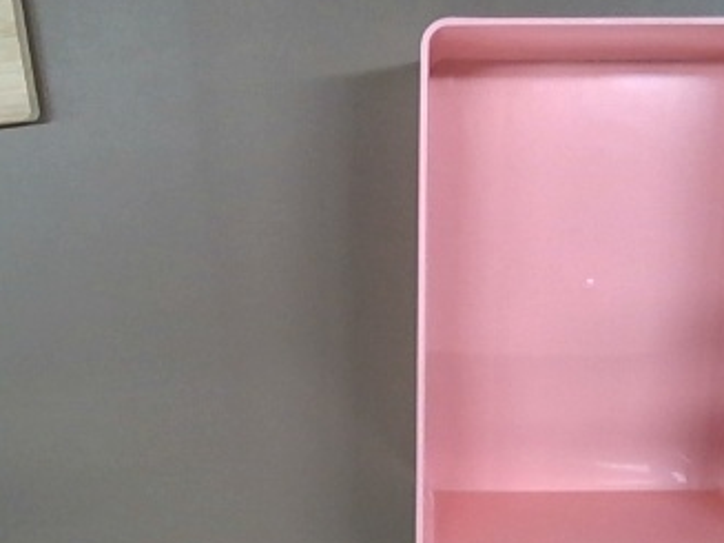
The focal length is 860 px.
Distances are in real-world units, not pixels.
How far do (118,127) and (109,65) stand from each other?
4.0 cm

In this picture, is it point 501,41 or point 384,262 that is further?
point 384,262

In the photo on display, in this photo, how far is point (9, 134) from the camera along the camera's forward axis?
576 millimetres

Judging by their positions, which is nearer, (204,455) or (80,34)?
(80,34)

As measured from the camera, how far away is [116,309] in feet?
1.942

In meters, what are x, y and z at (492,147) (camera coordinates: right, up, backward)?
(0.087, 0.081, -0.575)

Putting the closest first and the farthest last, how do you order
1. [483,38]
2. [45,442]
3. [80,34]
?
[483,38] → [80,34] → [45,442]

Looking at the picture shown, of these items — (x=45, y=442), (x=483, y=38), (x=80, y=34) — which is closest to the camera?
(x=483, y=38)

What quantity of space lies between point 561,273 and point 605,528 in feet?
0.564

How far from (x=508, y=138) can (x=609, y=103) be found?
70mm

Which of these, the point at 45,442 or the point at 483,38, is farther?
the point at 45,442

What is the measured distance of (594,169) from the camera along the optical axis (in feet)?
1.892

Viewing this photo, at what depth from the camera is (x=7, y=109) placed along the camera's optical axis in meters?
0.564

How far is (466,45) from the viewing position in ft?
1.693

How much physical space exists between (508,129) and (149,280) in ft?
0.861

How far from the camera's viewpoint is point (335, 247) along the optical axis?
0.586m

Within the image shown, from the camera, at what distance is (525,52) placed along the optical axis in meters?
0.542

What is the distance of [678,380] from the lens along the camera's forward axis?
59.5 centimetres

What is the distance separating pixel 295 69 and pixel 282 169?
0.065m

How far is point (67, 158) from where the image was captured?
579mm

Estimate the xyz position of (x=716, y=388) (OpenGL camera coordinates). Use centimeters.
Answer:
(24.8, -8.3, -59.6)

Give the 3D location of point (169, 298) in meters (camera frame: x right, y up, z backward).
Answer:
(-0.133, -0.019, -0.591)

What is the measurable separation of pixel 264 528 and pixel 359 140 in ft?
0.932
